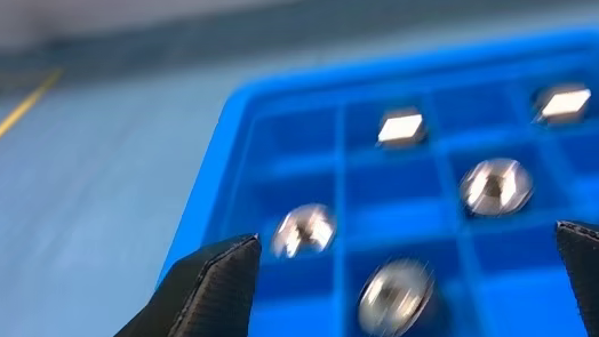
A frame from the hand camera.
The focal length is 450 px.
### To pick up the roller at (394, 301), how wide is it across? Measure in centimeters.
Around 3.8 centimeters across.

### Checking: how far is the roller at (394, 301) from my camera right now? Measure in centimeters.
Close to 18.5 centimeters.

